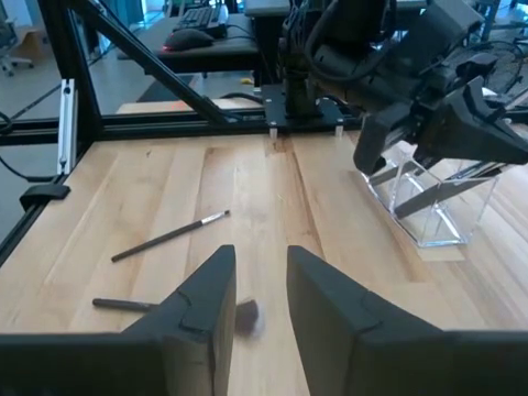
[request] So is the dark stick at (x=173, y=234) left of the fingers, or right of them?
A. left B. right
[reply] A
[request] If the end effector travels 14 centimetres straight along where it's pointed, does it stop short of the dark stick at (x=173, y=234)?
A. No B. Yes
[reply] B
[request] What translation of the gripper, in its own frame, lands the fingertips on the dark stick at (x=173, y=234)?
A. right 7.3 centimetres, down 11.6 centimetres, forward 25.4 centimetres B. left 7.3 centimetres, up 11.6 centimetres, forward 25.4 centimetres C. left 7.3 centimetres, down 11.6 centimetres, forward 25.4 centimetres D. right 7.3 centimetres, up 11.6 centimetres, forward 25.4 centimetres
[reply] C
